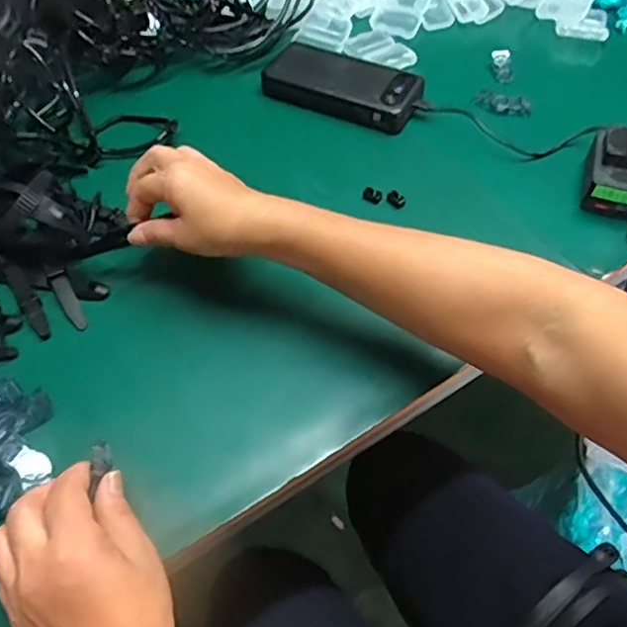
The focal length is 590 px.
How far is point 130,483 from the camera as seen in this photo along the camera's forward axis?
0.378m

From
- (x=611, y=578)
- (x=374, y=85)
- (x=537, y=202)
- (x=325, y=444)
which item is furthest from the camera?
(x=374, y=85)

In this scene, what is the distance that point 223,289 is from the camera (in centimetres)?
49.0

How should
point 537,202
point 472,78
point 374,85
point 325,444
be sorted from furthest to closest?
point 472,78
point 374,85
point 537,202
point 325,444

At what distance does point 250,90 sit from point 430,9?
262mm

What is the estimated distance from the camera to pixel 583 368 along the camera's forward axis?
0.308m

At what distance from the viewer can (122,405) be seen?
419 millimetres

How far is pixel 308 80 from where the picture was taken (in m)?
0.620

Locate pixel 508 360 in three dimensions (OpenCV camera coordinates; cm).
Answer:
(11.5, 2.8, 34.7)

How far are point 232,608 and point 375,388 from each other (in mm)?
247

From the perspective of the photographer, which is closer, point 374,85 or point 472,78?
point 374,85

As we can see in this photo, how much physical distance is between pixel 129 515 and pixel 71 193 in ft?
1.104

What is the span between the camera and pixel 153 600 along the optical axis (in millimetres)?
295

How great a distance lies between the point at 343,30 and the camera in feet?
2.330

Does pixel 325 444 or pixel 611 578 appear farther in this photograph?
pixel 611 578

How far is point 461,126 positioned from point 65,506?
0.478m

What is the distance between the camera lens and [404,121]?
1.964 ft

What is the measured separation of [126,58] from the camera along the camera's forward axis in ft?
2.065

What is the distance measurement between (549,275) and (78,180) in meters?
0.427

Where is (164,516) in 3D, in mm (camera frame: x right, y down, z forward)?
(-93, 127, 362)

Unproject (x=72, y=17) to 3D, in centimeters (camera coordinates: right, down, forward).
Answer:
(-24.0, -29.4, 61.5)

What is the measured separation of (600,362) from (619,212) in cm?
26.9
